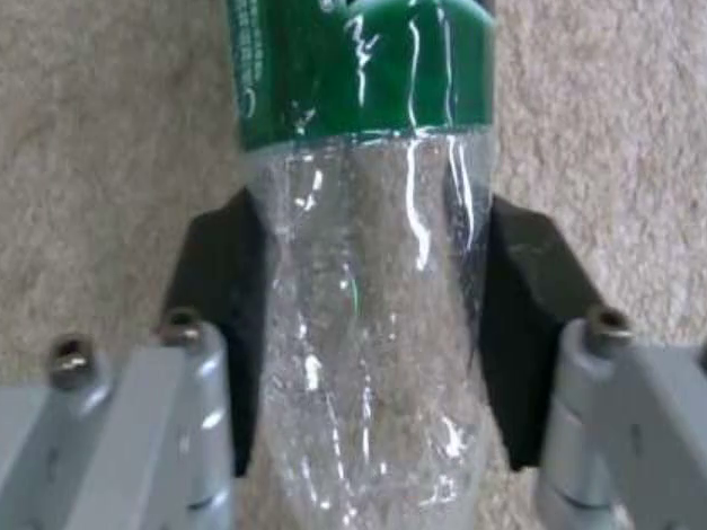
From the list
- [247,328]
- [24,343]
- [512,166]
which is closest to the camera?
[247,328]

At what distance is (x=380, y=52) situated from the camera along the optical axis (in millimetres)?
89

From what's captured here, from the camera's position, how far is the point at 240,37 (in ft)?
0.32

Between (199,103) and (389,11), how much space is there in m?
0.06

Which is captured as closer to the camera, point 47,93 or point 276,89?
point 276,89

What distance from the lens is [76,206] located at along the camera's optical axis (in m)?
0.12

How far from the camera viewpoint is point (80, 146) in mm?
121

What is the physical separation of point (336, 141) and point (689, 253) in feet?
0.44

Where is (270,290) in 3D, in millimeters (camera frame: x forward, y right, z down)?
(103, -16, 4)

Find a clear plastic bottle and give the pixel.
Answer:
[369,294]

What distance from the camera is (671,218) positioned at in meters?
0.17

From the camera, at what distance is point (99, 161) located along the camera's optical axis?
0.12 m

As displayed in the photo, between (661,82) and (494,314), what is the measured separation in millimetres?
106

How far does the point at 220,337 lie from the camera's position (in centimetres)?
8.4

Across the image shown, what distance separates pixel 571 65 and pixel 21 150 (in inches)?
5.77

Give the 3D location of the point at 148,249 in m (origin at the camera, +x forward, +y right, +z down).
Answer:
(0.124, -0.047, -0.003)

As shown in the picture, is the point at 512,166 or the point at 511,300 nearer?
the point at 511,300

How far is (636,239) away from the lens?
0.551 feet
